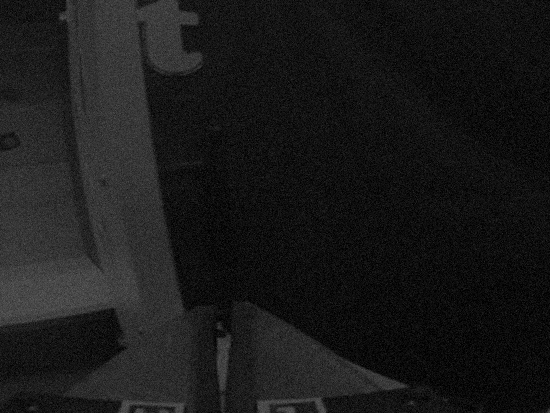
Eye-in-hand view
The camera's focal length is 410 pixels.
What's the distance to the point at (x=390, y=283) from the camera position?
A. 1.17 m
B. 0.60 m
A
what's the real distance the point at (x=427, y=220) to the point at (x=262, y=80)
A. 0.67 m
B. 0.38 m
A
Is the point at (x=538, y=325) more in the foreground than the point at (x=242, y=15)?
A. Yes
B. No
A
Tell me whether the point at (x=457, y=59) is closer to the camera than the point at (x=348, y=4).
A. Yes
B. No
A
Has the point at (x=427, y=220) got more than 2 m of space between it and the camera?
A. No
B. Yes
A
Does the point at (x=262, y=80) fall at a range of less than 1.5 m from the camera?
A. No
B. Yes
B
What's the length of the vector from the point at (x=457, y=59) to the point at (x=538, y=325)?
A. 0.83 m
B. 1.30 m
A
